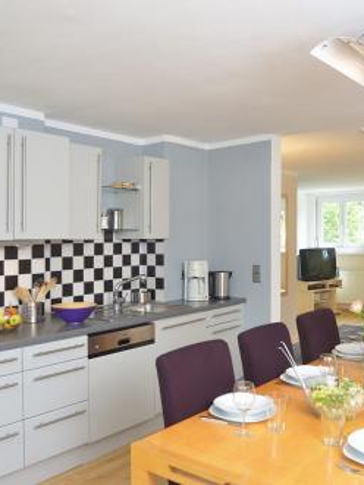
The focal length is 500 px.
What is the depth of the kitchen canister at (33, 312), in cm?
323.4
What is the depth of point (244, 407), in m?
1.629
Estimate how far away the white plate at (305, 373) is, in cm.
220.9
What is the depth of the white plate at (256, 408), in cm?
177.5
